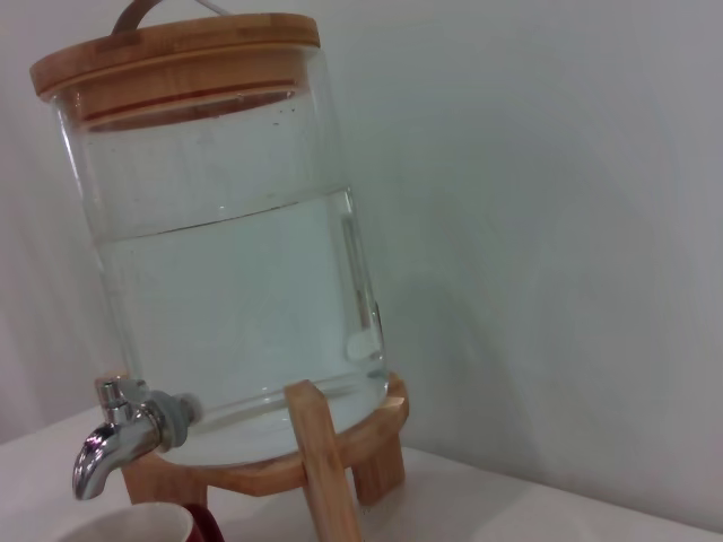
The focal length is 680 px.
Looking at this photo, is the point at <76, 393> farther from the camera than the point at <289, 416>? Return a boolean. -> true
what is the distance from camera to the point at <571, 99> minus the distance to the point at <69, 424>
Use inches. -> -16.8
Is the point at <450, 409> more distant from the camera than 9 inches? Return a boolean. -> true
